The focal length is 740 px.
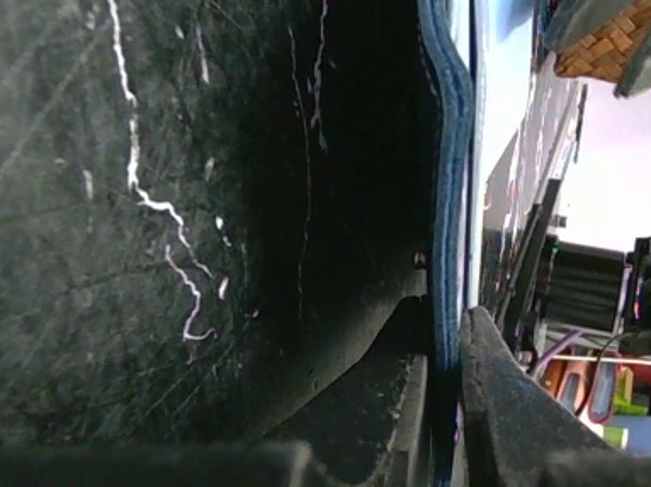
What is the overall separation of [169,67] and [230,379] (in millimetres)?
44

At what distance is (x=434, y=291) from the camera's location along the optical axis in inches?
4.42

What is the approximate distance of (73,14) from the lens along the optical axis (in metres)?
0.064

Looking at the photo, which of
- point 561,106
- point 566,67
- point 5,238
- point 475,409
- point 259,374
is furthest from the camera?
point 561,106

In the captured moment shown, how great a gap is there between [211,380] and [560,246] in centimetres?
45.9

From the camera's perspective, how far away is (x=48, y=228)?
67mm

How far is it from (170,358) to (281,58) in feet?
0.136

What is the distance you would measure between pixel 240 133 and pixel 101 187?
2.5 cm

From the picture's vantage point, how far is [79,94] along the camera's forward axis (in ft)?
0.220

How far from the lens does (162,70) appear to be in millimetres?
77

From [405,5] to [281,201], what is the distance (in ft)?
0.195

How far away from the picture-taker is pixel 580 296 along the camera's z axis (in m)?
0.493

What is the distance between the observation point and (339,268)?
13.7 cm

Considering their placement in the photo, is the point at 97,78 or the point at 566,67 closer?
the point at 97,78

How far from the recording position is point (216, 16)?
84 millimetres

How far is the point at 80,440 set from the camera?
0.076 metres

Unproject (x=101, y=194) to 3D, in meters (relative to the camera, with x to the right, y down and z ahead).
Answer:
(-0.020, -0.005, 0.072)

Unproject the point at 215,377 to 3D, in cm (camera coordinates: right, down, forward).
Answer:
(-1.4, 1.7, 10.0)

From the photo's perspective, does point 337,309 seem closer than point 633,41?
Yes

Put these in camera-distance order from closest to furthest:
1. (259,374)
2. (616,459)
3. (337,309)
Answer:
(616,459), (259,374), (337,309)

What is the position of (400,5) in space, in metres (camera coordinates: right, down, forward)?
(0.015, -0.047, 0.143)

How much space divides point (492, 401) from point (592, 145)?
2.363ft

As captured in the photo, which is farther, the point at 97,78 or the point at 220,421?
the point at 220,421
